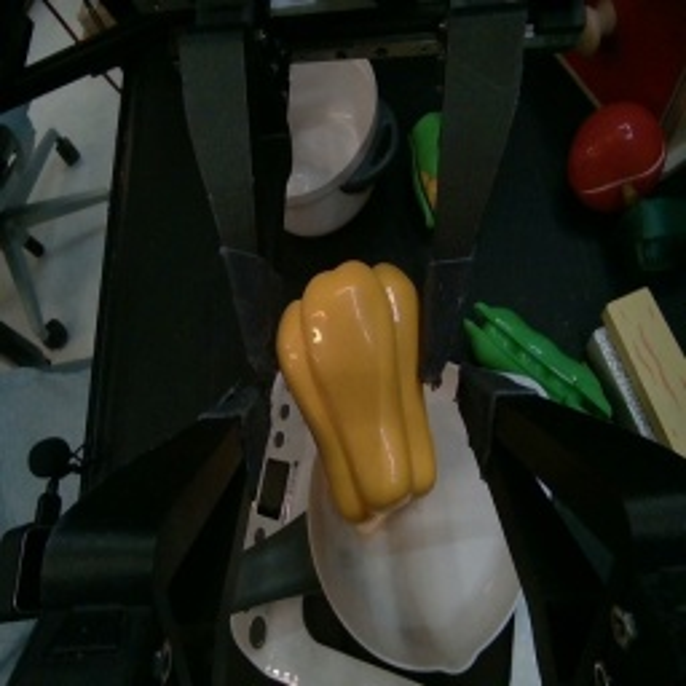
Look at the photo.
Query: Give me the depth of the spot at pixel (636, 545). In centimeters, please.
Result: ~7.0 centimeters
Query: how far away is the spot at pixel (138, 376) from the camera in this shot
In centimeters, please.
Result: ~33.3 centimeters
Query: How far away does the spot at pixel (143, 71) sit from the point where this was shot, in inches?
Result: ~18.1 inches
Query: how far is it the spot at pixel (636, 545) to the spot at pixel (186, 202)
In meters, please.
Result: ~0.387 meters
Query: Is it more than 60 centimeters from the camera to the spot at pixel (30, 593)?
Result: no
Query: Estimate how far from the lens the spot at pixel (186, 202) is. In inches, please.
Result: ~15.0 inches
